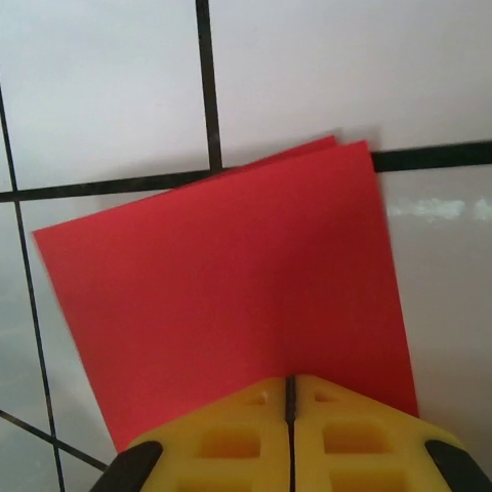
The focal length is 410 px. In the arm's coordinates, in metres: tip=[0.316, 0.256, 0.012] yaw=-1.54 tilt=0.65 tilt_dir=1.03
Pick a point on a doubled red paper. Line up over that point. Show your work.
Doubled red paper: pixel (234, 278)
Spot straight below the gripper: (295, 397)
Gap right in the picture ≈ -0.011 m
Gap up in the picture ≈ 0.028 m
Picture right, in the arm's axes = (cos(yaw), sin(yaw)) = (cos(-1.54), sin(-1.54)) = (0.031, -1.000)
Picture up, in the arm's axes = (-sin(yaw), cos(yaw)) = (1.000, 0.031)
Move = gap right × picture right + gap up × picture up = -0.011 × (0.031, -1.000) + 0.028 × (1.000, 0.031) = (0.028, 0.012) m
Goal = tip + move = (0.316, 0.256) + (0.028, 0.012) = (0.344, 0.268) m
Distance to move = √(0.028² + 0.012²) = 0.030 m
Lined up to begin with (within 0.02 m)? 0.030 ≥ 0.02, so no
